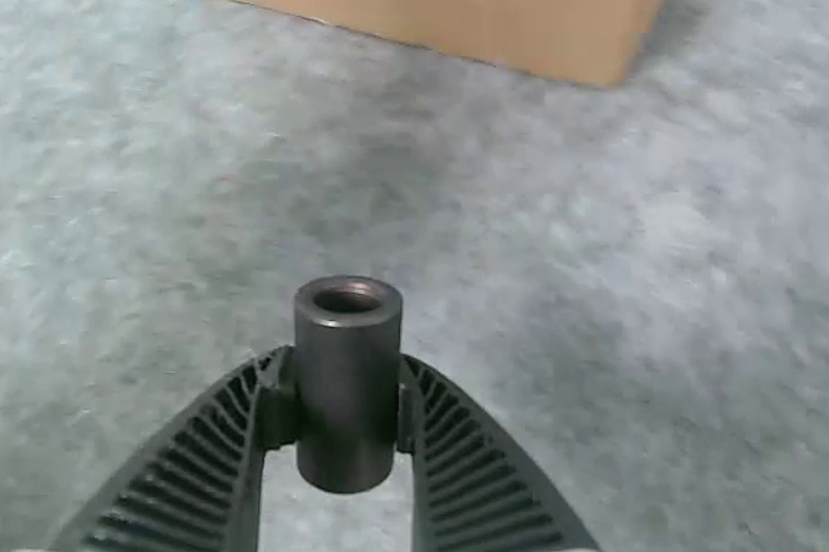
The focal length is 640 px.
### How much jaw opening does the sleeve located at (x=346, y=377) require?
1.9 cm.

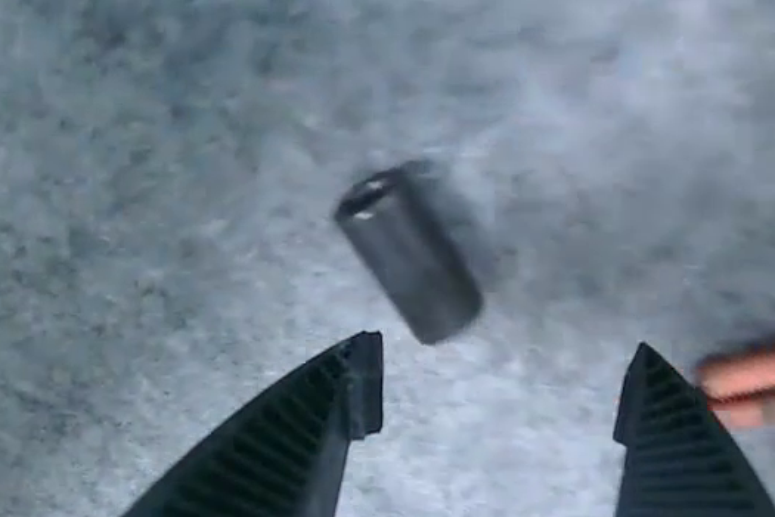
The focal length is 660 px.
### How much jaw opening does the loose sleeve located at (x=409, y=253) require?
1.7 cm.

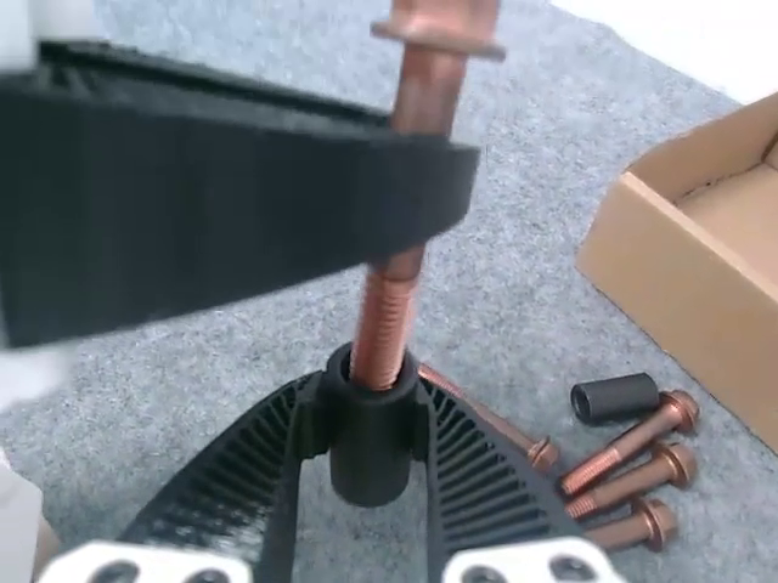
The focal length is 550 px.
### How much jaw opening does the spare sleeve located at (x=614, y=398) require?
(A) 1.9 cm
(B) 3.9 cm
(A)

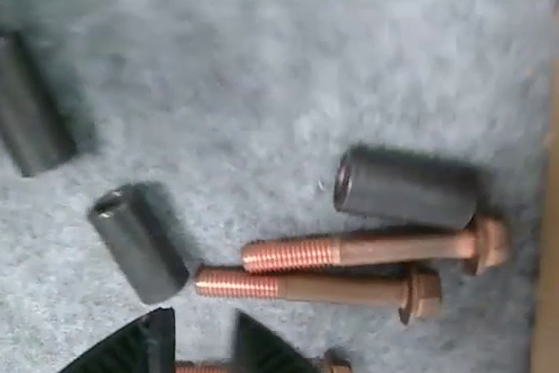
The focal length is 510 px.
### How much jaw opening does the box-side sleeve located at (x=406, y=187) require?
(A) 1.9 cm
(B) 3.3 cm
(A)

